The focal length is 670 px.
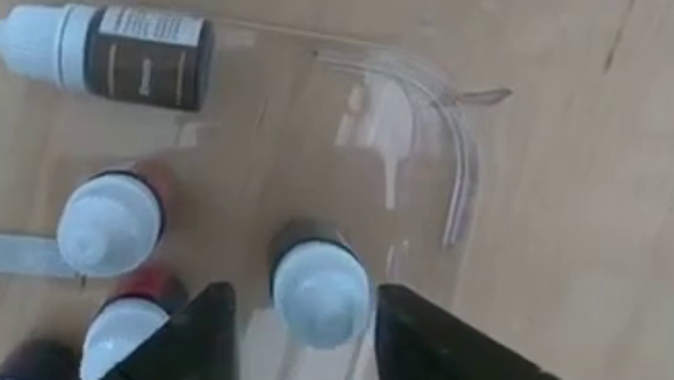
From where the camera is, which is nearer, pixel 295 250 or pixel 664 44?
pixel 295 250

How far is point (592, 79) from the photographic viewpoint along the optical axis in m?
0.157

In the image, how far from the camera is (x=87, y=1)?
141 millimetres

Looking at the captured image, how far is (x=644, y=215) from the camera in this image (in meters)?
0.162

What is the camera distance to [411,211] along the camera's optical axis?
0.509 feet

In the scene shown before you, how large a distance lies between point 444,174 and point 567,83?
3.3 centimetres

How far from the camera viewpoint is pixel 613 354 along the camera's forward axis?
166mm

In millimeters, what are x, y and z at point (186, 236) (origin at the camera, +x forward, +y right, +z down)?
(149, -34, 11)

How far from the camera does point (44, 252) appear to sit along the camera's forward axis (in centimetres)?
14.5

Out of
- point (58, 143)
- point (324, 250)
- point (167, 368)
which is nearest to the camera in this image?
point (167, 368)

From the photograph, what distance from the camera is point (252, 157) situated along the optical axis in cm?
14.9

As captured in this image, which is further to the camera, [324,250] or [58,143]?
[58,143]

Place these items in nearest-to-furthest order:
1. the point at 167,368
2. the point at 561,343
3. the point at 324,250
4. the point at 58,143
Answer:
the point at 167,368, the point at 324,250, the point at 58,143, the point at 561,343

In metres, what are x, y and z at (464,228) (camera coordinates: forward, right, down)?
(0.157, 0.028, 0.009)

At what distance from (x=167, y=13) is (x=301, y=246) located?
6.1 centimetres

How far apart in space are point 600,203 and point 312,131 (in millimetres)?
67

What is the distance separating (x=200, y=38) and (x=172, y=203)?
3.9cm

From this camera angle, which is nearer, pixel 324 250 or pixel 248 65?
pixel 324 250

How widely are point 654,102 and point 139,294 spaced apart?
0.120 m

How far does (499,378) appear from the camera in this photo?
0.251ft

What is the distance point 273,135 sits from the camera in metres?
0.149

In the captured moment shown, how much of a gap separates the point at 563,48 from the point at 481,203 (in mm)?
38

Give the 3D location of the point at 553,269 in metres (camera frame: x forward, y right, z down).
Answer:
(0.161, 0.049, 0.018)
